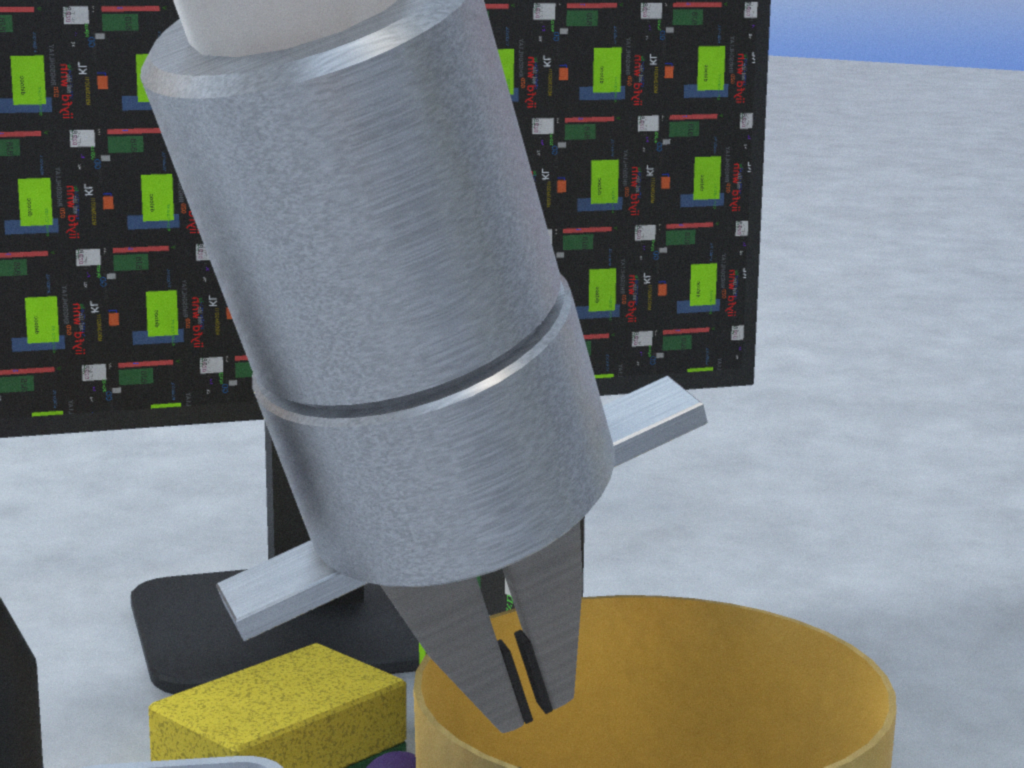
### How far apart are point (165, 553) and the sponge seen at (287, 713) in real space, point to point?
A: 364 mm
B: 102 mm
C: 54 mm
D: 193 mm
A: 364 mm

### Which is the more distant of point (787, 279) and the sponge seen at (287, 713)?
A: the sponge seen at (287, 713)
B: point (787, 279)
B: point (787, 279)

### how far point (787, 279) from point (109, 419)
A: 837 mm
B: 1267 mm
B: 1267 mm

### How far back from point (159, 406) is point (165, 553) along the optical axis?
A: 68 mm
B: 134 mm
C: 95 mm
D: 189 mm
D: 189 mm

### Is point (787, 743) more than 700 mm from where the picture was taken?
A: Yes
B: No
A: Yes

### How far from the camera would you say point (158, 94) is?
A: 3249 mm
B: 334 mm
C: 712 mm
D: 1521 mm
B: 334 mm

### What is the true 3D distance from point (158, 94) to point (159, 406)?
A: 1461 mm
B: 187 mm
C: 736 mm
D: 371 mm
C: 736 mm

